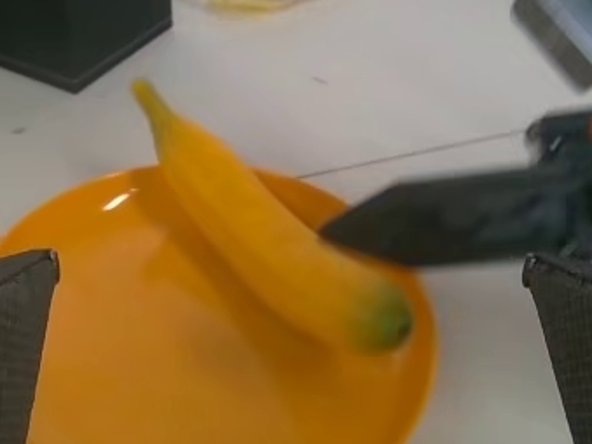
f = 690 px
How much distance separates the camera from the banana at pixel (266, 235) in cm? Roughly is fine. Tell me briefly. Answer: Roughly 28 centimetres.
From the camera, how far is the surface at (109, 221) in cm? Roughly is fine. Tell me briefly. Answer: It's roughly 33 centimetres from the lens.
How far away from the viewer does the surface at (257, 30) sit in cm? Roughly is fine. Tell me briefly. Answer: 53 centimetres, roughly.
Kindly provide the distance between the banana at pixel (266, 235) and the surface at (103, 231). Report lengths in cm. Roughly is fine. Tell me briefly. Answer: It's about 9 centimetres.
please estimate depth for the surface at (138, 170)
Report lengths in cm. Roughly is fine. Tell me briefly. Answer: I'd estimate 34 centimetres.
